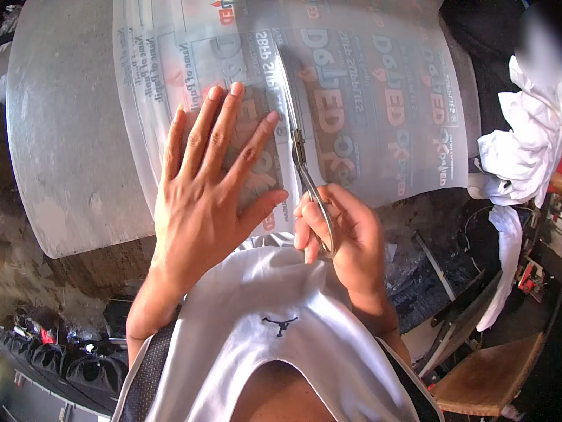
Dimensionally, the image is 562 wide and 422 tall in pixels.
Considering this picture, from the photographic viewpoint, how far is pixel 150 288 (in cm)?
21.7

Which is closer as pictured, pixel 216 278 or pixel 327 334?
pixel 327 334

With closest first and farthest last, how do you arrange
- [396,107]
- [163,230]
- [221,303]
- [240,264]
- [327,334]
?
[163,230] < [396,107] < [327,334] < [221,303] < [240,264]

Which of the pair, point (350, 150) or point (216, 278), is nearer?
point (350, 150)

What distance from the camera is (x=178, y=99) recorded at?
17.7 centimetres

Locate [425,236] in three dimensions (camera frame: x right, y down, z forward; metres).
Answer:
(1.129, 0.203, 1.405)

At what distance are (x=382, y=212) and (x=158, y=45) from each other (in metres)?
1.286

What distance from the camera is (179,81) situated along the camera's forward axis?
0.559 ft

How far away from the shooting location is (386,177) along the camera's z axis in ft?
0.865

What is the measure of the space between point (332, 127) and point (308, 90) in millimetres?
48

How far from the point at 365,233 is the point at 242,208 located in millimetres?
131

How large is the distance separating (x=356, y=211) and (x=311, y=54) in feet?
0.570

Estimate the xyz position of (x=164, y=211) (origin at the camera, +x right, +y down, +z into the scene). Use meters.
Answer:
(-0.115, 0.001, 0.194)

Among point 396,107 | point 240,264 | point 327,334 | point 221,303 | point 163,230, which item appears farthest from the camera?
point 240,264

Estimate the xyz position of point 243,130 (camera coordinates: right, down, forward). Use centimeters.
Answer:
(-3.7, -8.1, 20.7)

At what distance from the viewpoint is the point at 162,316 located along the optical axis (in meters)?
0.248

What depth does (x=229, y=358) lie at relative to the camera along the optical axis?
22.0cm

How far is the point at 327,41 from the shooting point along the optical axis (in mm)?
185

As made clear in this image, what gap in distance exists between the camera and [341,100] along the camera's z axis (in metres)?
0.215

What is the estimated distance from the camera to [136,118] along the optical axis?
17.3 cm

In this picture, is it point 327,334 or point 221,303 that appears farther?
point 221,303

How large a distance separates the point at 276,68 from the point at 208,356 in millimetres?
351

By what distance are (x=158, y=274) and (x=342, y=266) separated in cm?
19.5
